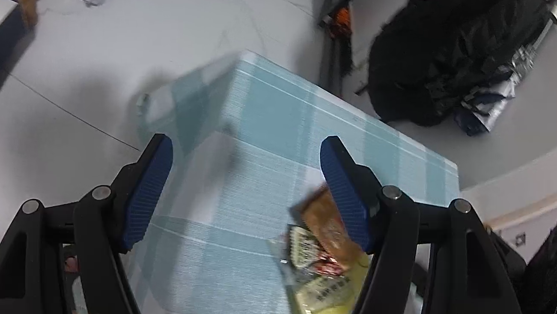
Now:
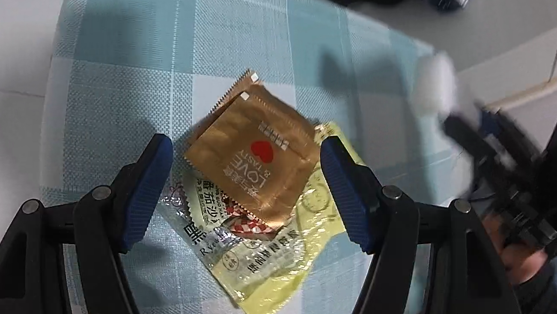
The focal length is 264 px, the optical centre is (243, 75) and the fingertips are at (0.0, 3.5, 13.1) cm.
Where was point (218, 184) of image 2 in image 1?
[318, 238]
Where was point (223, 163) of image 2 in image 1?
[322, 225]
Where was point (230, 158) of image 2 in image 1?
[326, 222]
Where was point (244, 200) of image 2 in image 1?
[331, 250]
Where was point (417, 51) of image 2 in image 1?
[444, 168]
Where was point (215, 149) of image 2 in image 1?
[318, 215]
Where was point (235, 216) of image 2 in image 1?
[321, 260]
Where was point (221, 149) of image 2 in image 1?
[322, 216]
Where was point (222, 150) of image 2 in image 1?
[322, 217]
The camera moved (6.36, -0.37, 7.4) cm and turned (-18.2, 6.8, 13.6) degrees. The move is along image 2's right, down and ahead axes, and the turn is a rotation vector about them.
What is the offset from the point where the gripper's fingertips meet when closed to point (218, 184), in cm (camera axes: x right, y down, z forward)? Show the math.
In image 1: (318, 238)
Lens distortion: too large to triangulate
Depth by eye ≈ 11.7 cm
Right of the camera ≈ -1.1 cm
Down from the camera ≈ 5.2 cm
From the fingertips = (right, down, depth) - fingertips = (-1.1, 5.2, 11.7) - (0.0, 3.5, 13.1) = (-1.1, 1.7, -1.4) cm
Would closing now pinch that exact spot? maybe
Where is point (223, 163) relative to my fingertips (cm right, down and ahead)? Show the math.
In image 1: (322, 225)
Lens distortion: too large to triangulate
Depth by eye ≈ 12.2 cm
Right of the camera ≈ -1.0 cm
Down from the camera ≈ 4.2 cm
From the fingertips = (right, down, depth) - fingertips = (-1.0, 4.2, 12.2) - (0.0, 3.5, 13.1) = (-1.0, 0.7, -0.9) cm
Would closing now pinch that exact spot? yes
